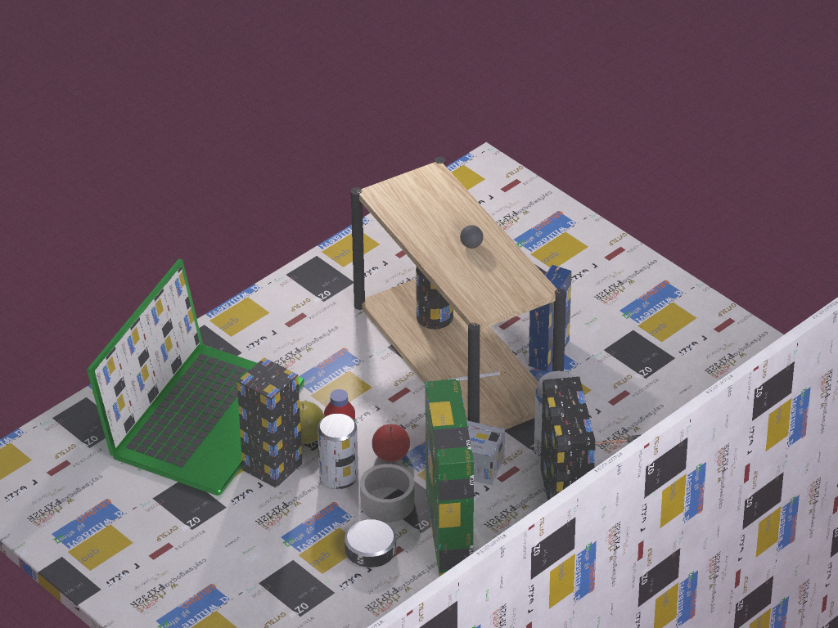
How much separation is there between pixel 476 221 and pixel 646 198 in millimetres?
1495

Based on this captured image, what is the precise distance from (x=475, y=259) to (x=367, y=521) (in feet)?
1.614

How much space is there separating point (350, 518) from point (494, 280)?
47.0cm

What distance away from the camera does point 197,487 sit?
5.335m

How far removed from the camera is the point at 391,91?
7162mm

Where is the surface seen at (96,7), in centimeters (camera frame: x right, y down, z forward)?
(-76.0, -72.1, 740.7)

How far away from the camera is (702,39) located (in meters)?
7.296

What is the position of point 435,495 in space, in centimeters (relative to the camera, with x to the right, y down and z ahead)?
(2.7, 29.6, 511.9)

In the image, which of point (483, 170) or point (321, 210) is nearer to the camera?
point (483, 170)

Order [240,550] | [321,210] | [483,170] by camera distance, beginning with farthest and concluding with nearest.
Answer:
1. [321,210]
2. [483,170]
3. [240,550]

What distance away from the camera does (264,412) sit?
5.231 meters

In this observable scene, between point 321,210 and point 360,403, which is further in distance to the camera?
point 321,210

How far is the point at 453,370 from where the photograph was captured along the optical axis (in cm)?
553.2

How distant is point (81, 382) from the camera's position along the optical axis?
645.2 cm

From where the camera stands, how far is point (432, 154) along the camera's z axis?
699.2 centimetres

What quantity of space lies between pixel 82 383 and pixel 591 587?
1744 millimetres

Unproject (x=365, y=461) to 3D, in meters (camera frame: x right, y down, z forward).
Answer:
(-0.092, 0.253, 5.385)

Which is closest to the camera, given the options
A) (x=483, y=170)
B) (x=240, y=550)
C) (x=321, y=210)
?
(x=240, y=550)

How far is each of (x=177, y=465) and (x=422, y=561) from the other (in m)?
0.471

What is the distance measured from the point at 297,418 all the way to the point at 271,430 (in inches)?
2.70

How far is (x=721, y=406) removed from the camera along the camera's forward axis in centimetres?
503.4

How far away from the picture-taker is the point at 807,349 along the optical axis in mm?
5145
